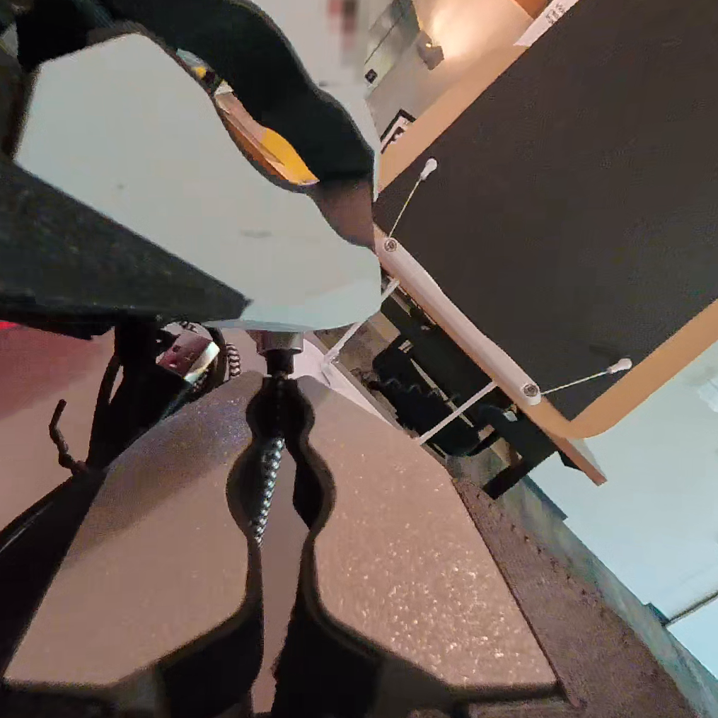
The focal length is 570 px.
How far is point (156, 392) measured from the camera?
0.133m

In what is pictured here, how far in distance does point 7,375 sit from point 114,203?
260 millimetres

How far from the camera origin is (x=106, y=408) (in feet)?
0.460

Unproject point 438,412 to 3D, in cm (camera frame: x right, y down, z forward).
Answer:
(24.9, 19.4, 195.9)

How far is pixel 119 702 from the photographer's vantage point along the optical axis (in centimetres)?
5.6

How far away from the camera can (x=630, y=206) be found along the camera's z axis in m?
0.581

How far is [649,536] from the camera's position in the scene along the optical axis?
4.709m

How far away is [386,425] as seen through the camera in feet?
0.361

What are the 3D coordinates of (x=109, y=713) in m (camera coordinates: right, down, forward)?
(-0.027, 0.039, 0.055)

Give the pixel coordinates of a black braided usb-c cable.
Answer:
(269, 476)

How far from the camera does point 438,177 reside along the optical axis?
0.590 m

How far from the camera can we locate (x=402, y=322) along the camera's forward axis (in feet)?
6.509
